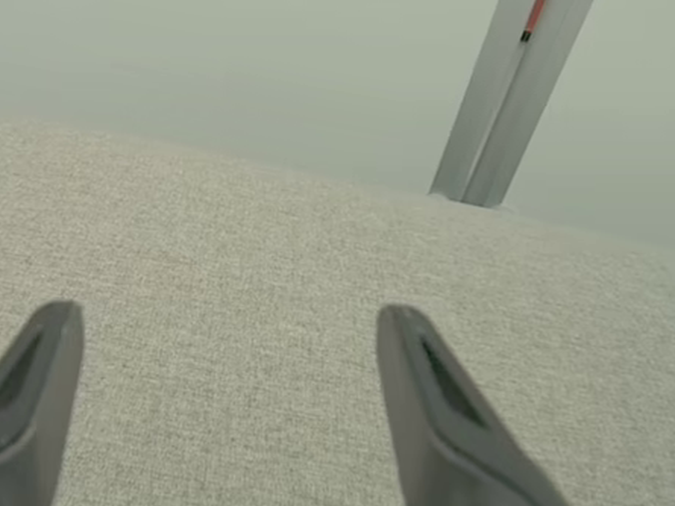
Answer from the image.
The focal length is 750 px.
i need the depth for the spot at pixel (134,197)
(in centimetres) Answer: 36.1
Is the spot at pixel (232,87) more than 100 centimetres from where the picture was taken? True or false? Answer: false
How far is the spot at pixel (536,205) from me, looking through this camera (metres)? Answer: 0.808
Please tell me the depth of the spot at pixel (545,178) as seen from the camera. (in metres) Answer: 0.793
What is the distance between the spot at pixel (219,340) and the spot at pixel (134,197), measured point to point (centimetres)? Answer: 11.7
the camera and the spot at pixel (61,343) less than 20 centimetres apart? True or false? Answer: true
